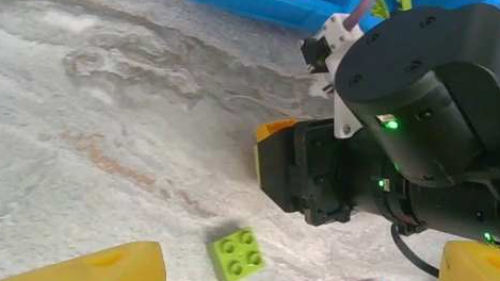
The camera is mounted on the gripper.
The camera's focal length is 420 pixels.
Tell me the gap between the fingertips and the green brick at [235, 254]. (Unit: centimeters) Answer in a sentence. The green brick at [235, 254] sits 23 cm from the gripper's fingertips.
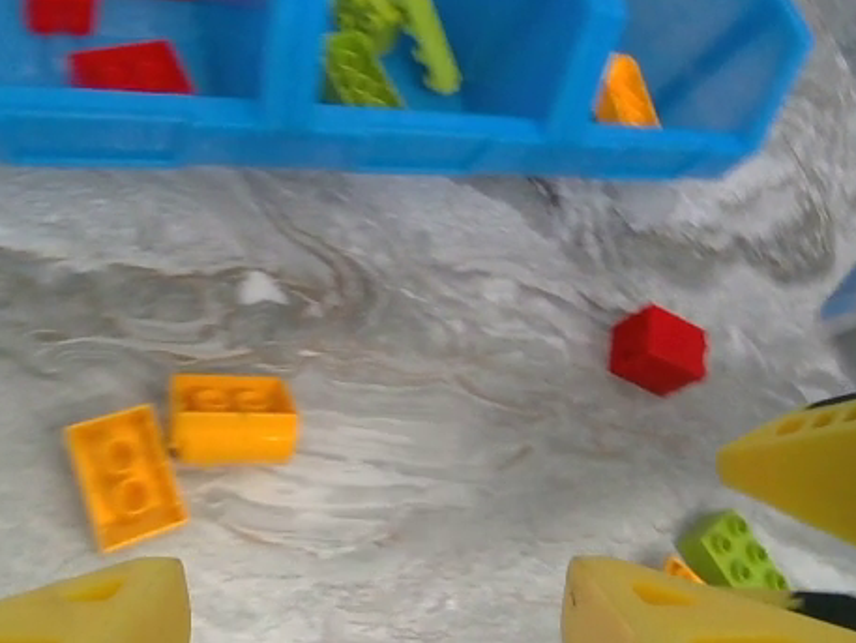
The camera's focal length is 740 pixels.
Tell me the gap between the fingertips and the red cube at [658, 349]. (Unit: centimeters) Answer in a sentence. The red cube at [658, 349] sits 33 cm from the gripper's fingertips.
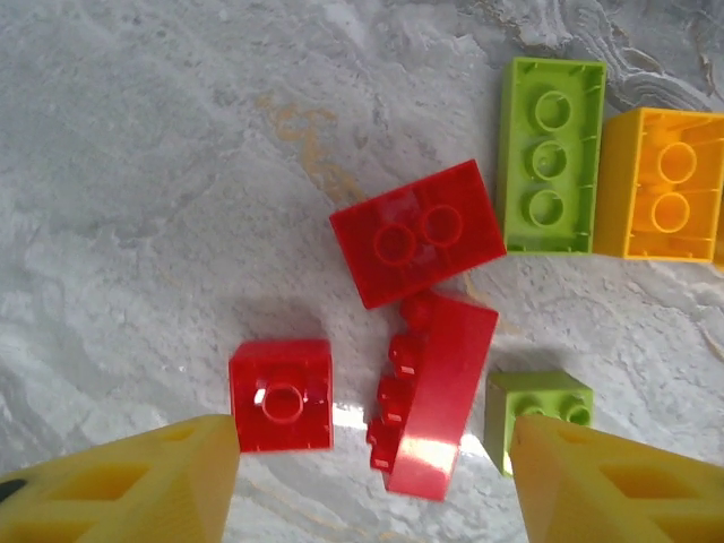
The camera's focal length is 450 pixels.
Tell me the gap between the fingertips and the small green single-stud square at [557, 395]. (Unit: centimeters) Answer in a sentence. The small green single-stud square at [557, 395] sits 9 cm from the gripper's fingertips.
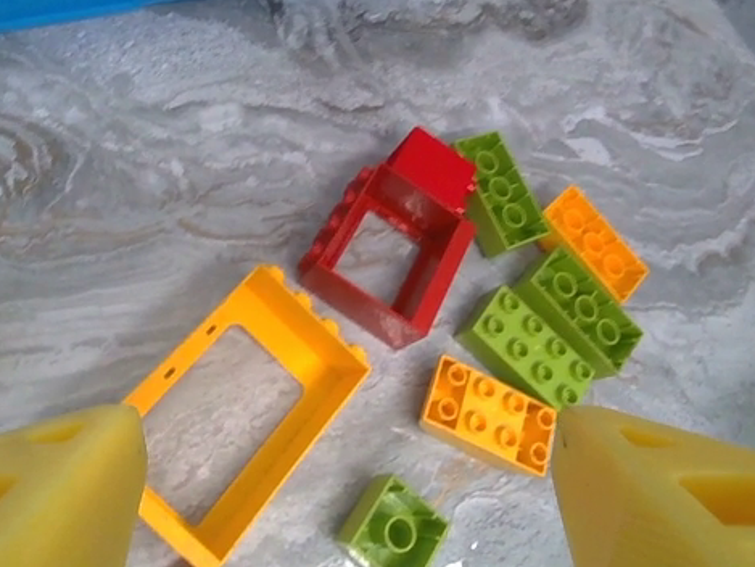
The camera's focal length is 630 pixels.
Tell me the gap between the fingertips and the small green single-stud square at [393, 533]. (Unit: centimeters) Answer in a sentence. The small green single-stud square at [393, 533] sits 19 cm from the gripper's fingertips.
